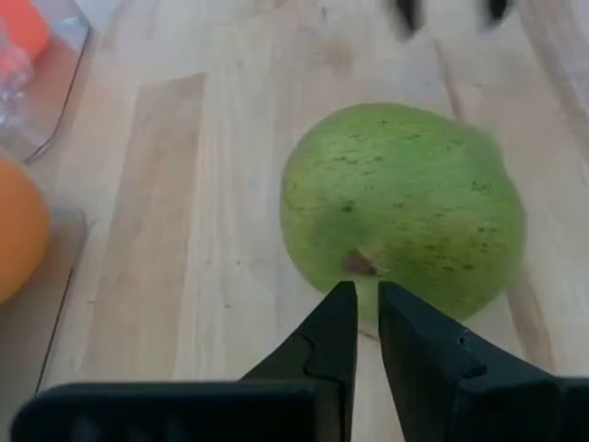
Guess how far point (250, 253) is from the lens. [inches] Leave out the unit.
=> 7.5
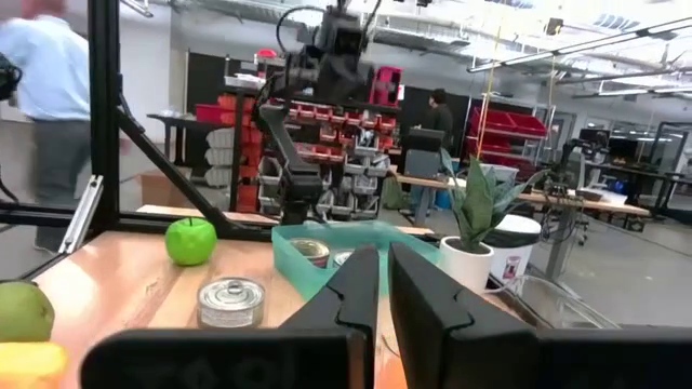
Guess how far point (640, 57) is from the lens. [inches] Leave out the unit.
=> 171.0
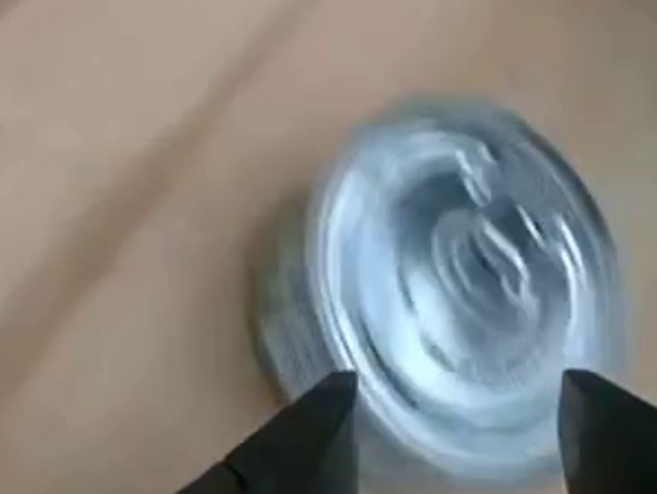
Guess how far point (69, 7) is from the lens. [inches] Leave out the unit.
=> 6.2
